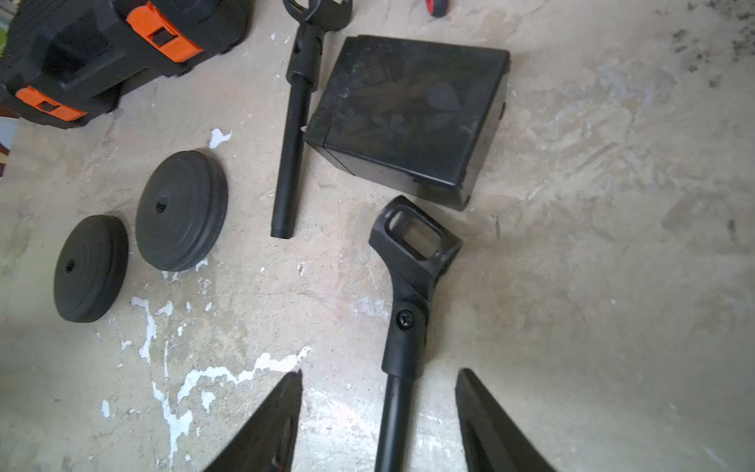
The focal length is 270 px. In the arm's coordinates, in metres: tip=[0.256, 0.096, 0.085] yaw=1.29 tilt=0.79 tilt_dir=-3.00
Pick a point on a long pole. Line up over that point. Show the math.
Long pole: pixel (402, 327)
Spot straight below the gripper: (414, 361)
Offset right in the image ~ -0.006 m
Offset up in the image ~ 0.016 m
Image right, in the arm's axes = (cos(yaw), sin(yaw)) = (cos(1.29), sin(1.29)) = (0.277, 0.961)
Image up, in the arm's axes = (-sin(yaw), cos(yaw)) = (-0.961, 0.277)
Move = offset right * image right + offset up * image up = -0.006 * (0.277, 0.961) + 0.016 * (-0.961, 0.277) = (-0.017, -0.001) m
Goal = tip + move = (0.256, 0.096) + (-0.017, -0.001) = (0.239, 0.095) m
Length of the move = sqrt((-0.017)**2 + (-0.001)**2) = 0.017 m
Already lined up (within 0.02 m)? 0.017 < 0.02, so yes
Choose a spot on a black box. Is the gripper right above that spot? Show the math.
Black box: pixel (409, 114)
Spot straight below the gripper: (414, 361)
Offset right in the image ~ 0.008 m
Offset up in the image ~ 0.119 m
Image right, in the arm's axes = (cos(yaw), sin(yaw)) = (cos(1.29), sin(1.29)) = (0.277, 0.961)
Image up, in the arm's axes = (-sin(yaw), cos(yaw)) = (-0.961, 0.277)
Move = offset right * image right + offset up * image up = 0.008 * (0.277, 0.961) + 0.119 * (-0.961, 0.277) = (-0.112, 0.041) m
Goal = tip + move = (0.256, 0.096) + (-0.112, 0.041) = (0.144, 0.137) m
Length of the move = sqrt((-0.112)**2 + 0.041**2) = 0.119 m
Lined up (within 0.02 m)? 0.119 >= 0.02, so no
